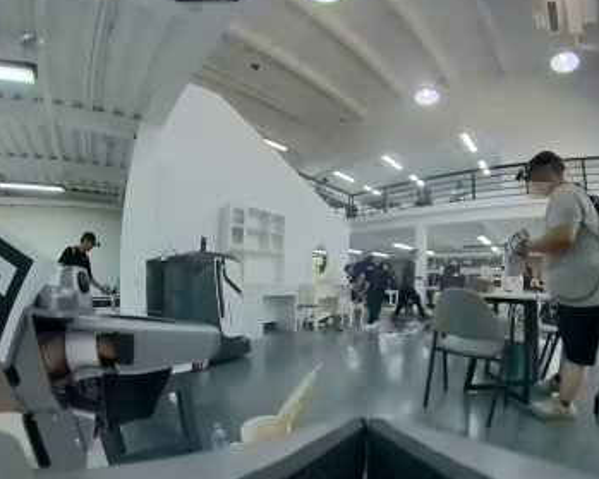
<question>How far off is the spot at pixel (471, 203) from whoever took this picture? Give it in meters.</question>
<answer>Approx. 5.133 m</answer>
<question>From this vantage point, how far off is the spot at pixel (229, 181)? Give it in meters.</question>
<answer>Approx. 3.981 m</answer>
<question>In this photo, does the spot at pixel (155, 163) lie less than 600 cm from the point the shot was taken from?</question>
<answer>Yes</answer>
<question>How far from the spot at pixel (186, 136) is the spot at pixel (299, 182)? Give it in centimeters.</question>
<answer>Approx. 208.0 cm</answer>
